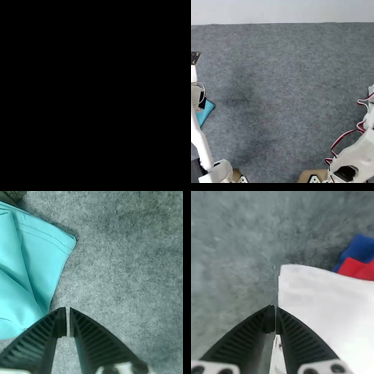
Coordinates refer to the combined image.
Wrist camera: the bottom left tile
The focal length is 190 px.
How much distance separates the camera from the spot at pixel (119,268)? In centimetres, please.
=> 17.8cm
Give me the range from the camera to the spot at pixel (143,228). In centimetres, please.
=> 16.7cm
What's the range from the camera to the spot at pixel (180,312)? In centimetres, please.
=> 19.0cm
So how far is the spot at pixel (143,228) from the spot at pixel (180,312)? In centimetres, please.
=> 8.9cm
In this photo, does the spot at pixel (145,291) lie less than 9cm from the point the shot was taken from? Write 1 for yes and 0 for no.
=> 0
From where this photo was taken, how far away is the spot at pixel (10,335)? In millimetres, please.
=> 168mm
